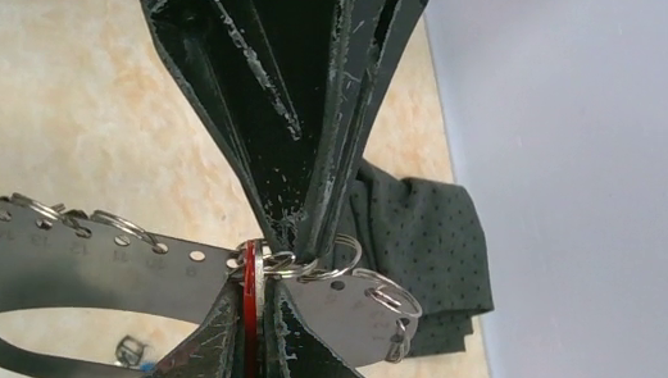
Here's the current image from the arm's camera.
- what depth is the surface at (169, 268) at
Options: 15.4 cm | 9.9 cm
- 15.4 cm
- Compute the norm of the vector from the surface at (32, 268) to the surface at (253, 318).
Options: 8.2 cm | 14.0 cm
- 8.2 cm
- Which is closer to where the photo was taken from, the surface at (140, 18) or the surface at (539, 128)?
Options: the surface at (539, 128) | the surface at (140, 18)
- the surface at (140, 18)
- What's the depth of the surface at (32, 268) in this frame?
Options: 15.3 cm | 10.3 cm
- 15.3 cm
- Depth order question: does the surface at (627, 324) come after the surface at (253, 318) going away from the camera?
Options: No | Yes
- Yes
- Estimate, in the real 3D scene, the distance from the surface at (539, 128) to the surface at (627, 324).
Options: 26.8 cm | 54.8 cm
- 26.8 cm
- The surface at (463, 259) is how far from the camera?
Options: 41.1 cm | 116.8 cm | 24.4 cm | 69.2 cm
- 69.2 cm
